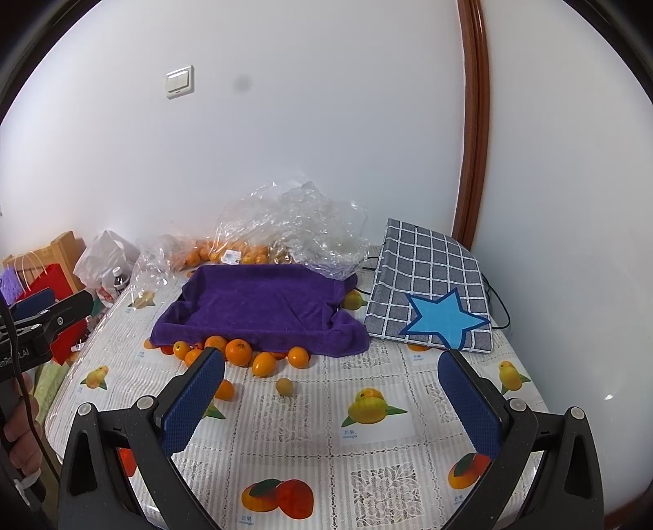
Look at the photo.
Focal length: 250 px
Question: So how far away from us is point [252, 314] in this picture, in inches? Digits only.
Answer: 18.1

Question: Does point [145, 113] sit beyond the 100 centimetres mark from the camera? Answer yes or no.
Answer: No.

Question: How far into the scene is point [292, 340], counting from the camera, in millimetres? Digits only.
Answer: 384

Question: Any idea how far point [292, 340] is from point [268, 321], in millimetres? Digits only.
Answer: 85

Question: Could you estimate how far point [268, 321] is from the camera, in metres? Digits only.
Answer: 0.446

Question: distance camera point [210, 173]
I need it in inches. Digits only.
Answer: 23.7

